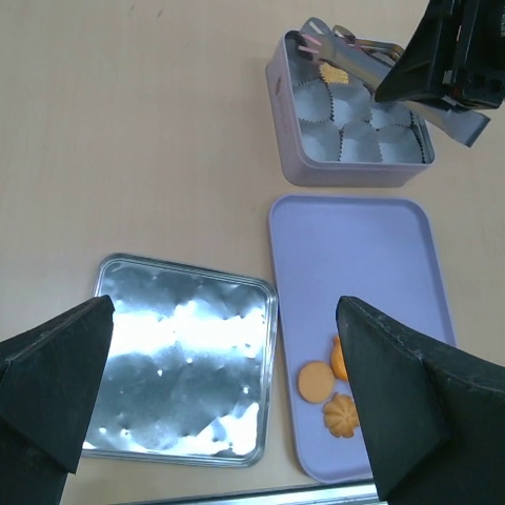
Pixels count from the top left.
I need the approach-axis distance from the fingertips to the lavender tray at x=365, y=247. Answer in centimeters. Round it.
~24 cm

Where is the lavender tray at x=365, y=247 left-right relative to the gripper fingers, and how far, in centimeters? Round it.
16 cm to the right

